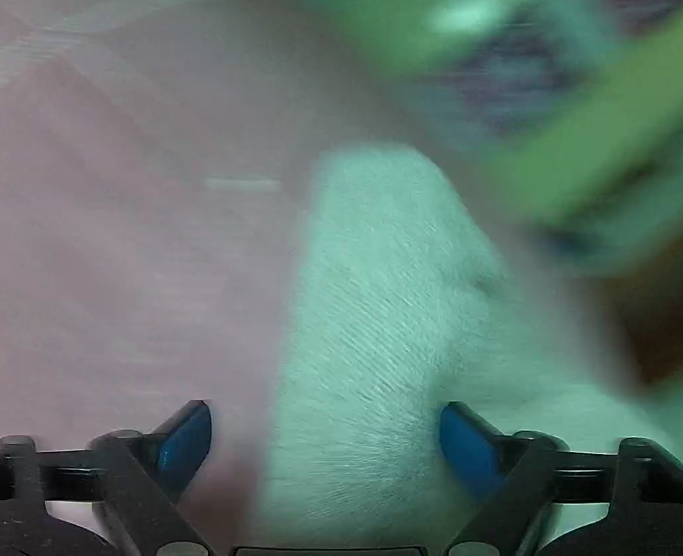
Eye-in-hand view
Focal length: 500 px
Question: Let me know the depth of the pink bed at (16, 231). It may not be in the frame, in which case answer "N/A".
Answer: About 6.6 in.

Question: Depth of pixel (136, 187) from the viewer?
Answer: About 9.2 in.

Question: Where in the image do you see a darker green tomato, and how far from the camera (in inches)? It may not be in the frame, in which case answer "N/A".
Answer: N/A

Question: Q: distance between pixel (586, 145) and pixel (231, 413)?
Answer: About 70.9 in.

